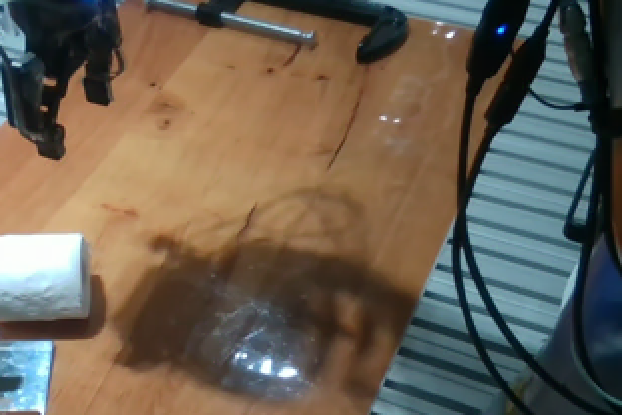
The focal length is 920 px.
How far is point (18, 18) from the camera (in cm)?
72.5
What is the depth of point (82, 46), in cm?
78.1
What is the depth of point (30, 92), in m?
0.73
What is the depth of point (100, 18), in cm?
81.2
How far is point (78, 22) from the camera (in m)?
0.72
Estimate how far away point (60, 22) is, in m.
0.72
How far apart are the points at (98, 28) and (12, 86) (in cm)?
13.7
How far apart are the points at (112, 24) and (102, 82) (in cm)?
5.4
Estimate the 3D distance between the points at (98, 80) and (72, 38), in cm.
8.3
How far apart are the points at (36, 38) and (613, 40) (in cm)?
43.0
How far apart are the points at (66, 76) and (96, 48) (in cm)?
4.8
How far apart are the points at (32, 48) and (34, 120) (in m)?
0.06
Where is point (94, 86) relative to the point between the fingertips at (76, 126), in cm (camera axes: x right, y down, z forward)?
1.5, -4.0, 1.5
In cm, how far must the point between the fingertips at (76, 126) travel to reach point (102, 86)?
4.6
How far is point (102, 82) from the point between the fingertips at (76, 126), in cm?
4.8
